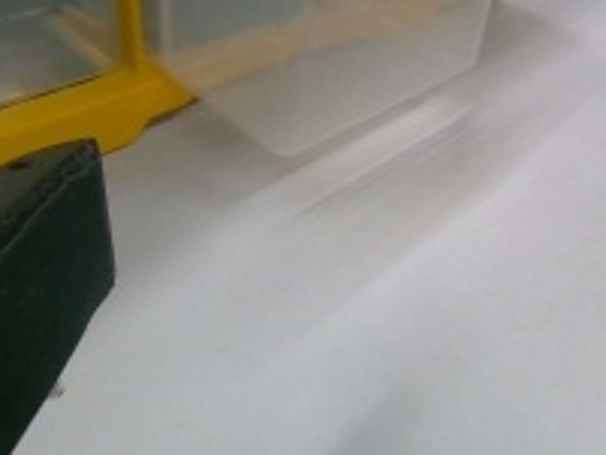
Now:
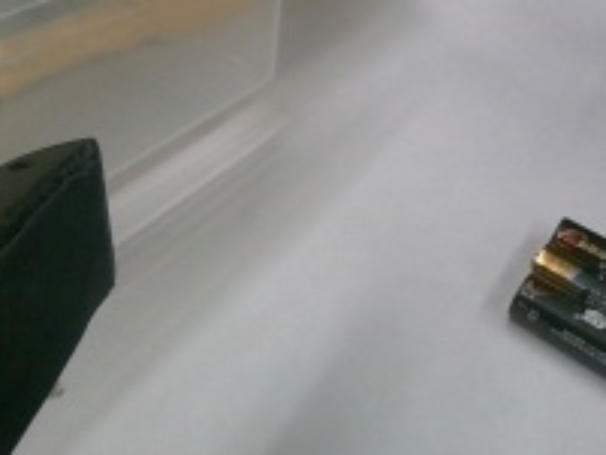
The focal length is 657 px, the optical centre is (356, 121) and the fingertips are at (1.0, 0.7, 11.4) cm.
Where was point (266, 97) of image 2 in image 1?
[454, 88]
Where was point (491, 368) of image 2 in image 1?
out of view
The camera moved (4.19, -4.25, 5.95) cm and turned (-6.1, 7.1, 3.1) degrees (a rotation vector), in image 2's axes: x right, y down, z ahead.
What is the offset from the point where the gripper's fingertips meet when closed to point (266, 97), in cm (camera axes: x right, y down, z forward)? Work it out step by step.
In image 1: (454, 88)
Lens distortion: small
Corrected for the turn = (454, 88) rotated by (6.1, -7.1, -3.1) degrees = (369, 15)
Parallax in x = 369 - 266 = 103 px
Pixels from centre = 369 - 356 = 13 px
Depth = (focal length · move right - pixels from centre · move ahead) / parallax = (657 · 4.19 - 13 · 5.95) / 103 = (2752.83 - 77.35) / 103 = 2675.48 / 103 = 26.0 cm
Right of the camera = (x - centre x) · depth / focal length = (266 - 356) · 26.0 / 657 = -3.6 cm
Down from the camera = (y - centre y) · depth / focal length = (97 - 121) · 26.0 / 657 = -0.9 cm
Offset = (right, down, depth) - fingertips = (-3.6, -0.9, 26.0) - (1.0, 0.7, 11.4) = (-4.6, -1.6, 14.6) cm
Would the fingertips close on that exact spot? no
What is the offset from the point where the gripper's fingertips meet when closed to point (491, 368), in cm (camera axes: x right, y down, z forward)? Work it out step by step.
In image 1: out of view, so can't triangulate
Depth by eye ≈ 18.0 cm
Right of the camera = (x - centre x) · depth / focal length = (491 - 356) · 18.0 / 657 = 3.7 cm
Down from the camera = (y - centre y) · depth / focal length = (368 - 121) · 18.0 / 657 = 6.8 cm
Offset = (right, down, depth) - fingertips = (3.7, 6.8, 18.0) - (1.0, 0.7, 11.4) = (2.7, 6.1, 6.6) cm
Would the fingertips close on that exact spot? no
